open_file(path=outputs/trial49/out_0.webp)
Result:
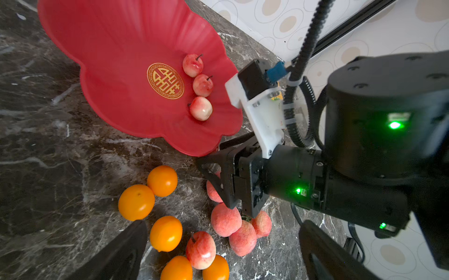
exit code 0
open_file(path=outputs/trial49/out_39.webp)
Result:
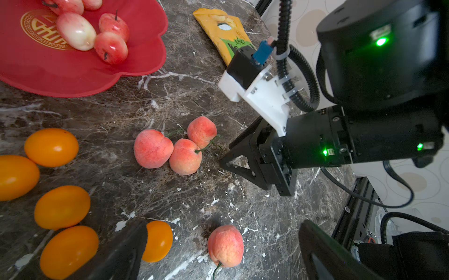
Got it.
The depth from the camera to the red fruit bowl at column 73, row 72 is 18.9 cm.
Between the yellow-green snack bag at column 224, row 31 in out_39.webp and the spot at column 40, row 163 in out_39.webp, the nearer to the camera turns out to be the spot at column 40, row 163 in out_39.webp.
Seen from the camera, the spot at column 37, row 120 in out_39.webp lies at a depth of 15.7 cm.
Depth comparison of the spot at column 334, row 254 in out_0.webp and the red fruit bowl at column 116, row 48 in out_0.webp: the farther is the red fruit bowl at column 116, row 48 in out_0.webp.
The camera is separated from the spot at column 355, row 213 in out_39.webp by 40.9 cm.
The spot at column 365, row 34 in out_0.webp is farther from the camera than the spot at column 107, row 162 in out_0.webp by 40.8 cm.
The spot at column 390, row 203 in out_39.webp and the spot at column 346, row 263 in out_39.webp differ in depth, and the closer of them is the spot at column 346, row 263 in out_39.webp.
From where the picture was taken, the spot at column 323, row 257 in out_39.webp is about 7.4 cm away.
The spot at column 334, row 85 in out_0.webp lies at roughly 10.3 cm from the camera.
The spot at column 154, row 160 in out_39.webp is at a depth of 17.1 cm.
